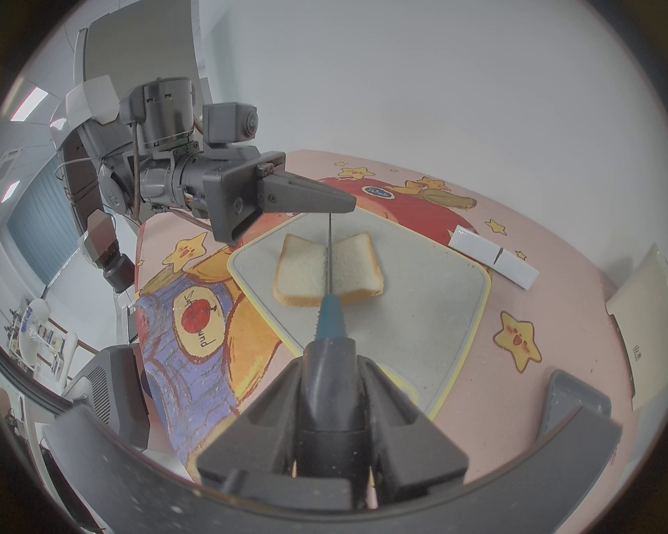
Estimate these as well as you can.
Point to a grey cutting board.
446,299

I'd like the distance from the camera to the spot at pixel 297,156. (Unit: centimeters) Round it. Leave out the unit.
53

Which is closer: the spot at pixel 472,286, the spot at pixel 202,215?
spot at pixel 202,215

